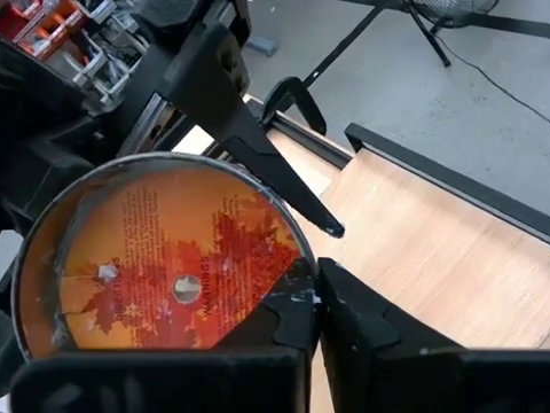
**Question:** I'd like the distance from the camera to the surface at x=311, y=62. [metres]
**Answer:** The surface at x=311, y=62 sits about 2.100 metres away.

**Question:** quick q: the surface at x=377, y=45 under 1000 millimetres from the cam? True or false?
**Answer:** False.

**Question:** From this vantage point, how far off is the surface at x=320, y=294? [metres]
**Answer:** Maybe 0.089 metres.

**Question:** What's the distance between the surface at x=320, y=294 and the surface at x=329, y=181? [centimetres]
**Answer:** Approximately 45.5 centimetres.

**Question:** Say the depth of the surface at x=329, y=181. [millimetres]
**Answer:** I'd estimate 536 millimetres.

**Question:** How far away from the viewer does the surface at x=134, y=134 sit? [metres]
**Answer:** It's about 0.145 metres away.

